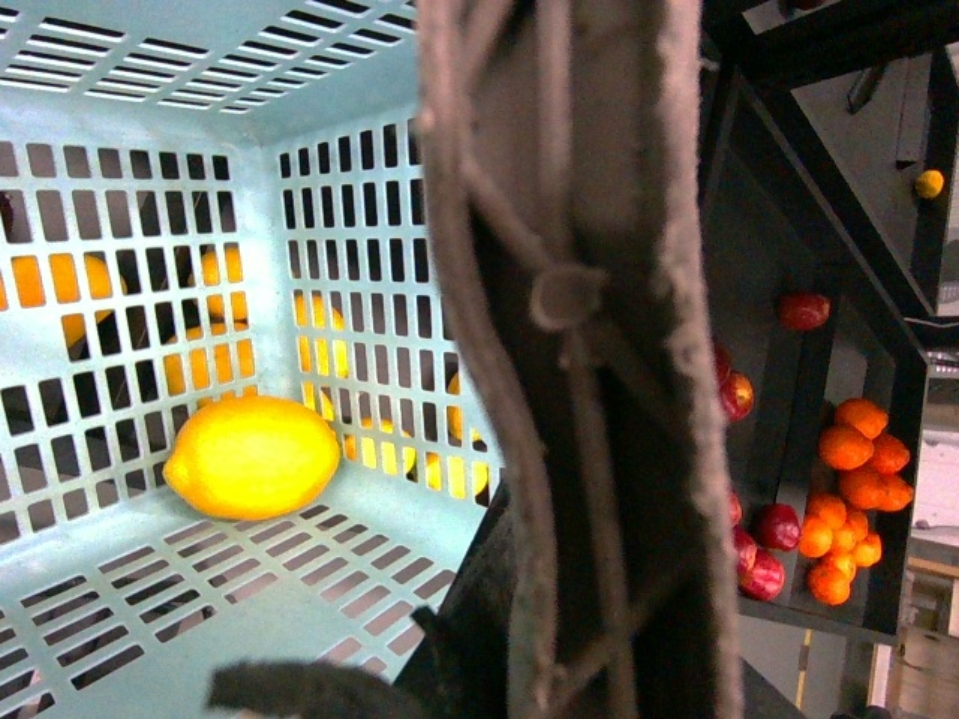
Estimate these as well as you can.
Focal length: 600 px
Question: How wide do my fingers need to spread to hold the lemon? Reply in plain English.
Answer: From the image, the width of the lemon is estimated at 8.0 centimeters.

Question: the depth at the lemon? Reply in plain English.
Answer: The depth of the lemon is 29.0 centimeters.

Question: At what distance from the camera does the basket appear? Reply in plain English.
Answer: The basket lies at roughly 29.2 centimeters from the camera.

